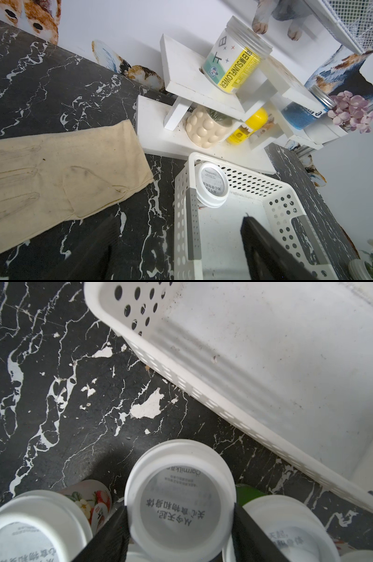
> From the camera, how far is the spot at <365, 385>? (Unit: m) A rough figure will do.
Approx. 0.18 meters
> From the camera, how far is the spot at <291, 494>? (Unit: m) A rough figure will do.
Approx. 0.18 meters
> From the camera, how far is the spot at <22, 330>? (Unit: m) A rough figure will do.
Approx. 0.17 meters
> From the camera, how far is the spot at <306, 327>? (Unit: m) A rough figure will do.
Approx. 0.18 meters
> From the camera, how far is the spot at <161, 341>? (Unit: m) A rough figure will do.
Approx. 0.17 meters
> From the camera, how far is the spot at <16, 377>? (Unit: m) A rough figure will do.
Approx. 0.17 meters
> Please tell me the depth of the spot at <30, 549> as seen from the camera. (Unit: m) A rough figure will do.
Approx. 0.10 meters
